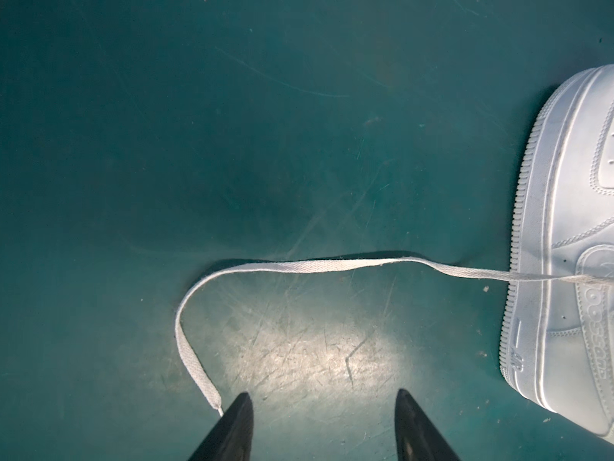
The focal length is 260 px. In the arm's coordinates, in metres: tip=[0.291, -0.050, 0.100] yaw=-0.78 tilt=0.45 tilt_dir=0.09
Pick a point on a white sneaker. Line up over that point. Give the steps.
White sneaker: pixel (597, 344)
Going straight down, the gripper lands at: (278, 314)
Gap right in the image ≈ 0.218 m
Gap up in the image ≈ -0.021 m
Image right, in the arm's axes = (cos(yaw), sin(yaw)) = (cos(-0.78), sin(-0.78)) = (0.711, -0.703)
Image up, in the arm's axes = (-sin(yaw), cos(yaw)) = (0.703, 0.711)
Move = gap right × image right + gap up × image up = 0.218 × (0.711, -0.703) + (-0.021) × (0.703, 0.711) = (0.140, -0.168) m
Goal = tip + move = (0.291, -0.050) + (0.140, -0.168) = (0.431, -0.218) m
Length of the move = √(0.140² + (-0.168)²) = 0.219 m
Lined up before moving (within 0.02 m)? 0.219 ≥ 0.02, so no
